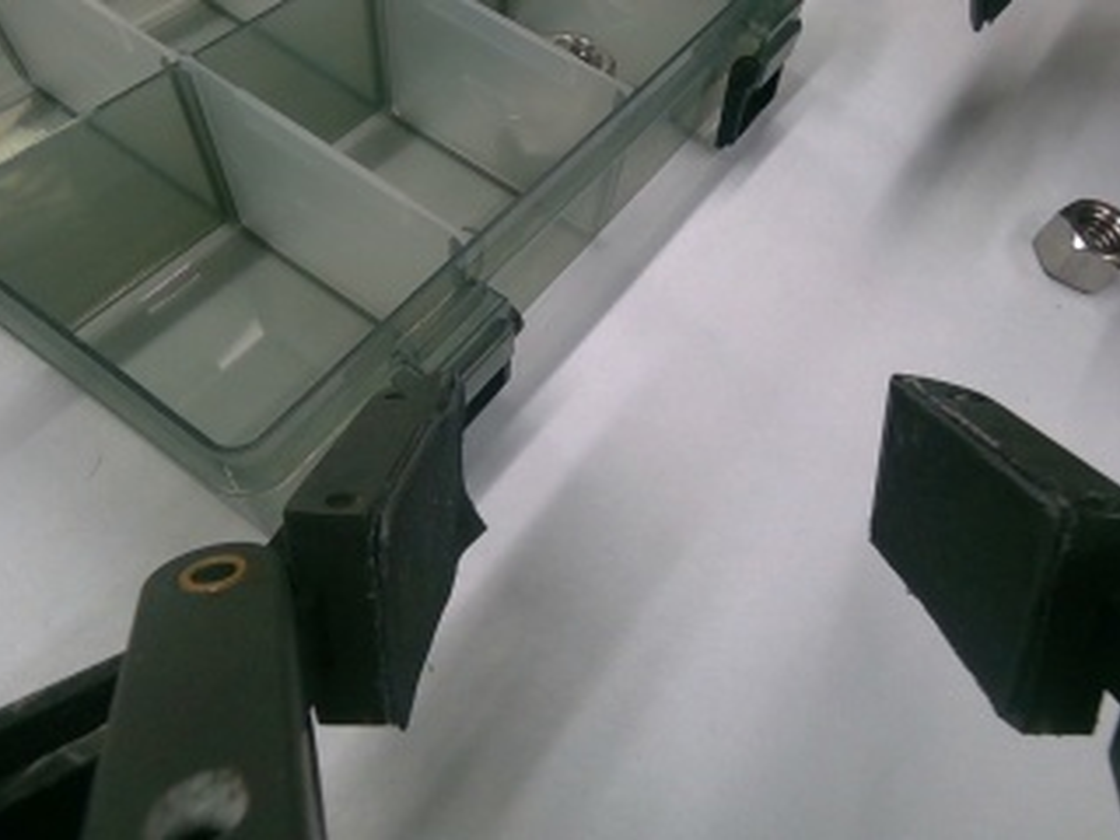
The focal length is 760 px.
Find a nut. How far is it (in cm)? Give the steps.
Pixel: (1086, 243)
Edge pixels: (1060, 215), (1114, 275)
Span in pixels = sqrt((1114 - 1060)^2 + (275 - 215)^2) = 81 px
Actual span ≈ 2.0 cm
Distance from the camera = focal length * actual span / span in pixels = 760 * 2.0 / 81 = 18.8 cm
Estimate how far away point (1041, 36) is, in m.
0.253
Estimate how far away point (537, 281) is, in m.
0.159
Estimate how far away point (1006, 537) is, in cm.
6.6
